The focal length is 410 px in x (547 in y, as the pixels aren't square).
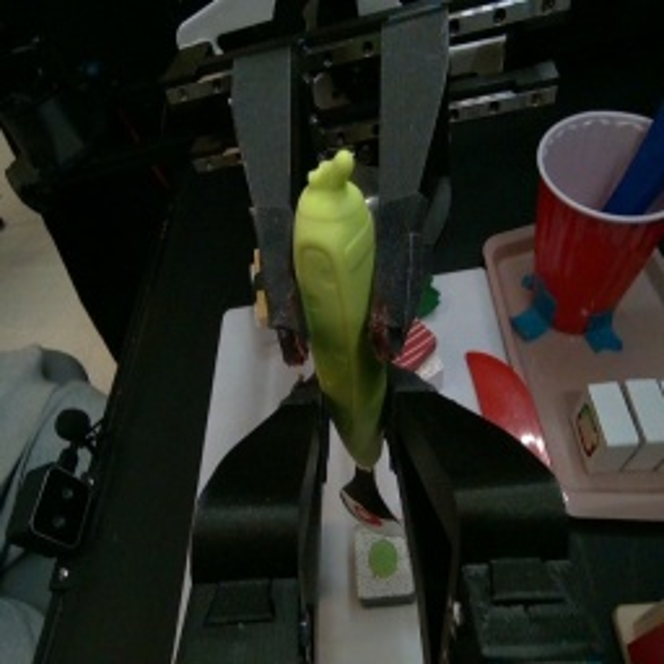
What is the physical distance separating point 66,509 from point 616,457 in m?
0.40

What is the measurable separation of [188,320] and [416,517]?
0.37m

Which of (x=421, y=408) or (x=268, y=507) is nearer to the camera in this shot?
(x=268, y=507)

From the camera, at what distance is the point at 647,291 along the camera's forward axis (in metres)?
0.34

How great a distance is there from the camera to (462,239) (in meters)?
0.41

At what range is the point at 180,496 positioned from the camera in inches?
13.25

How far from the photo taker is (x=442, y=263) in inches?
15.59

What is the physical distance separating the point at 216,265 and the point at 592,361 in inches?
14.78

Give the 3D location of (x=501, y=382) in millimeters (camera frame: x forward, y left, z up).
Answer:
(317, -130, -31)

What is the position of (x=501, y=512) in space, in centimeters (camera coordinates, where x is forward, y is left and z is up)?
(7.1, -2.9, -2.4)

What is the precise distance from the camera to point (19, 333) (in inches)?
59.61

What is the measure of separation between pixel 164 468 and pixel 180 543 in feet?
0.19

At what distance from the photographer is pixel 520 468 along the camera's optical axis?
0.08 m

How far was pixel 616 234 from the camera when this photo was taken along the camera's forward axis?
25.5cm

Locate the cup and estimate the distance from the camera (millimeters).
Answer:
(592,221), 257 millimeters

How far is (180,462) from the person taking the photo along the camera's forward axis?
0.35 m

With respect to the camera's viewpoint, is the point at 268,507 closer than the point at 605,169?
Yes

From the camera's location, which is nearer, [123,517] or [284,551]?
[284,551]
